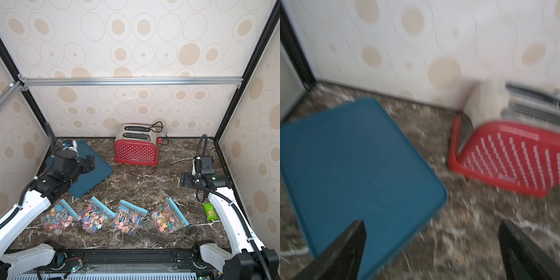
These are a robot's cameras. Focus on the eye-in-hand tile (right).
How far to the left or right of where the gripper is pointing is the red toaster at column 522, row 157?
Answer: right by 7.6 inches
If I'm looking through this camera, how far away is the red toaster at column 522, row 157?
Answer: about 13.0 inches
